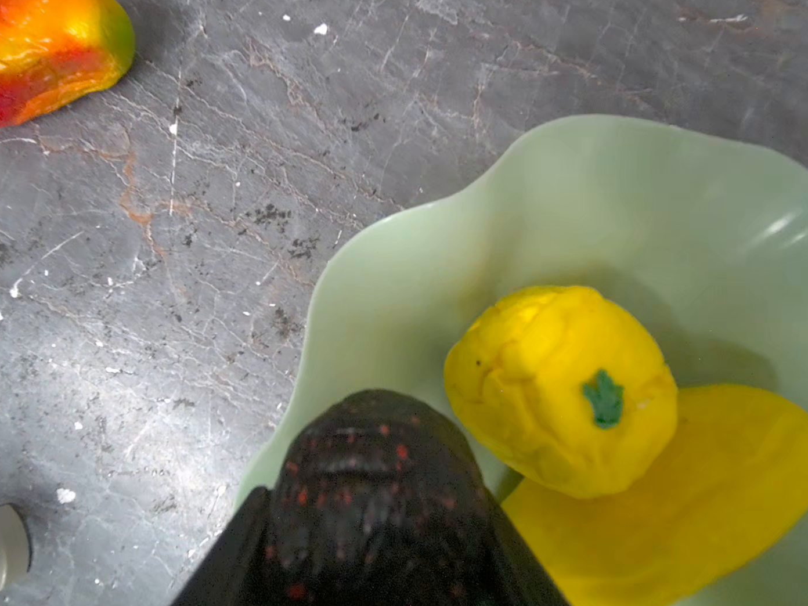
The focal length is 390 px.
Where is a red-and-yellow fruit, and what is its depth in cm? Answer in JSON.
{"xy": [11, 52], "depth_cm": 13.7}
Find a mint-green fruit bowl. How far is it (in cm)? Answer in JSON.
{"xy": [777, 294], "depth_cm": 13.3}
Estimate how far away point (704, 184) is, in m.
0.12
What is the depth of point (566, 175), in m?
0.12
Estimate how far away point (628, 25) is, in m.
0.18
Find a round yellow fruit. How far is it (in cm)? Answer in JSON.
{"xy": [556, 376], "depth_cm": 11.1}
